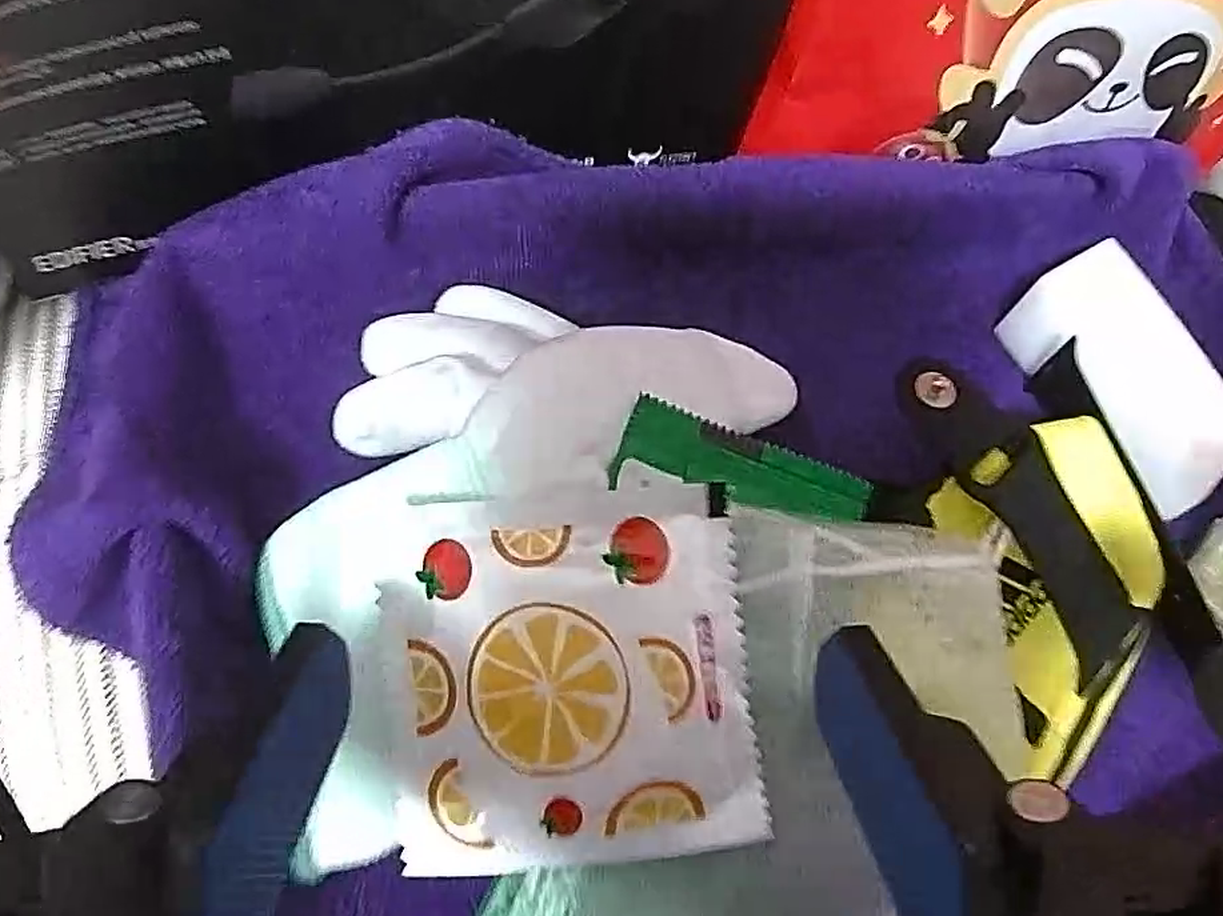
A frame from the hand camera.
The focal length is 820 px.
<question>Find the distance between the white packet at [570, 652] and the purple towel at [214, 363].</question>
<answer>Straight line: 9.9 centimeters.</answer>
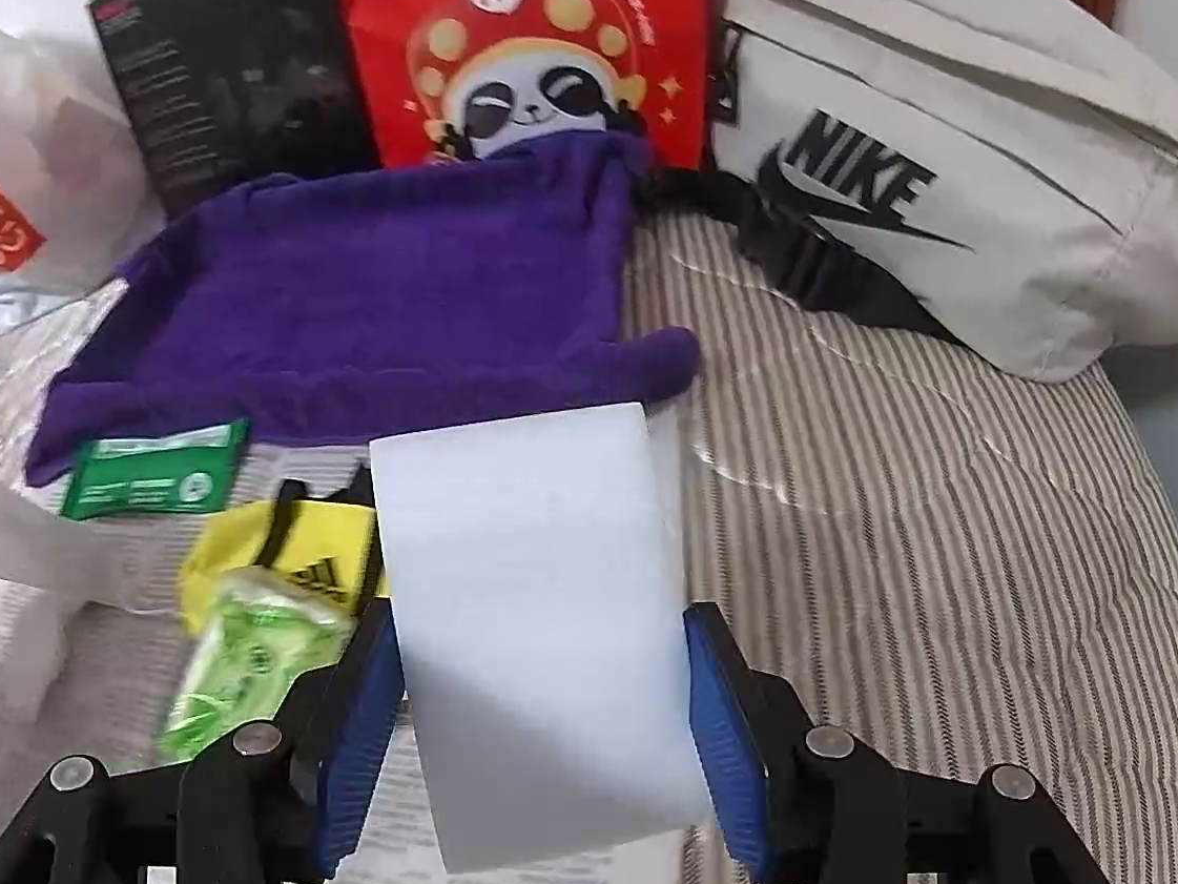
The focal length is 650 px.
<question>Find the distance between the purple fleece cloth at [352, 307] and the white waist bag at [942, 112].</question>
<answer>Straight line: 34.3 centimeters.</answer>
